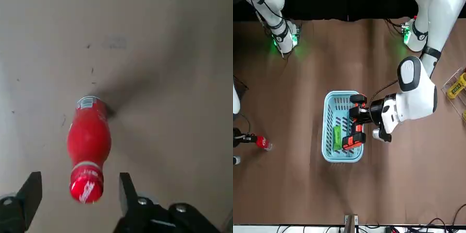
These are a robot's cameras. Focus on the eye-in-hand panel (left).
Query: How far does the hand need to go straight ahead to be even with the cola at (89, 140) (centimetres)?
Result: 4.1
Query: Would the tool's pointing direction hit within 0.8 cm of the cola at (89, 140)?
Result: nope
